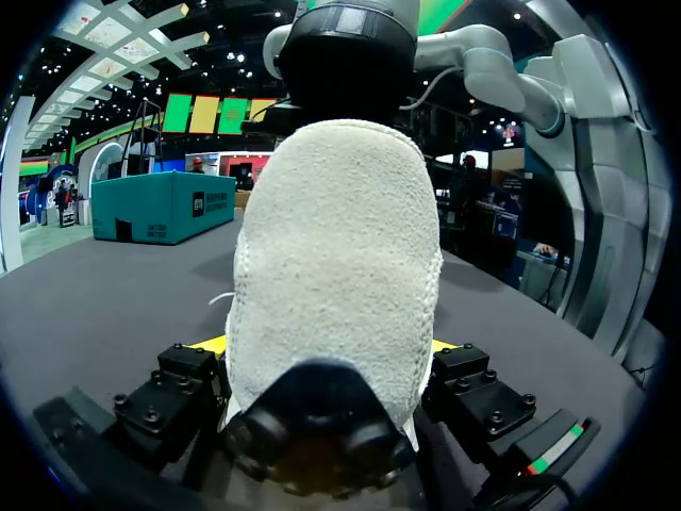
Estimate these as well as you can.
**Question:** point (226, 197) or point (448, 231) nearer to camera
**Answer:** The nearer one is point (226, 197).

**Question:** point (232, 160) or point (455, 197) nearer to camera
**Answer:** The nearer one is point (455, 197).

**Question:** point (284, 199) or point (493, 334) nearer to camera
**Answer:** The nearer one is point (284, 199).

